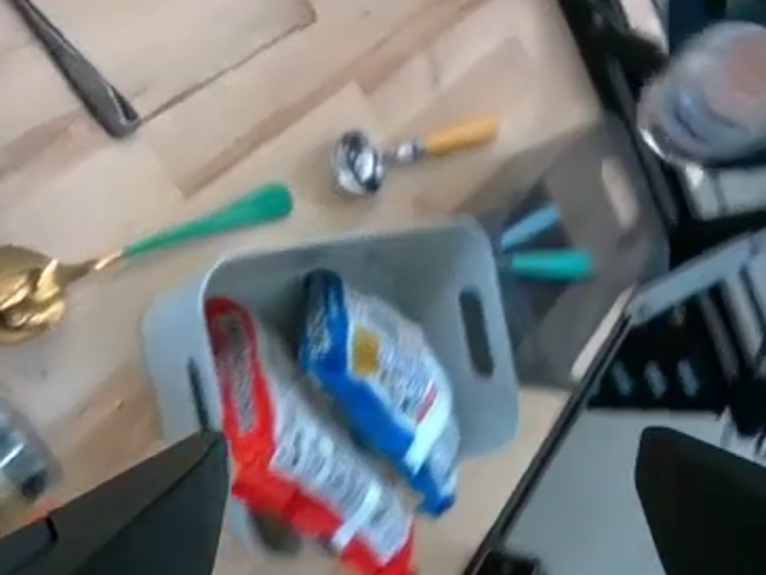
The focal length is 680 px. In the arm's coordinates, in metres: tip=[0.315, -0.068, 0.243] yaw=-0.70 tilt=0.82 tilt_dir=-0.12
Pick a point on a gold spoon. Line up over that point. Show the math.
Gold spoon: at (3, 289)
Going straight down, the gripper lands at: (10, 411)
Gap right in the picture ≈ -0.011 m
Gap up in the picture ≈ 0.051 m
Picture right, in the arm's axes = (cos(yaw), sin(yaw)) = (cos(-0.70), sin(-0.70)) = (0.765, -0.644)
Picture up, in the arm's axes = (-sin(yaw), cos(yaw)) = (0.644, 0.765)
Move = gap right × picture right + gap up × picture up = -0.011 × (0.765, -0.644) + 0.051 × (0.644, 0.765) = (0.024, 0.046) m
Goal = tip + move = (0.315, -0.068) + (0.024, 0.046) = (0.339, -0.022) m
Distance to move = √(0.024² + 0.046²) = 0.052 m
Lined up before the move (within 0.02 m)? 0.052 ≥ 0.02, so no
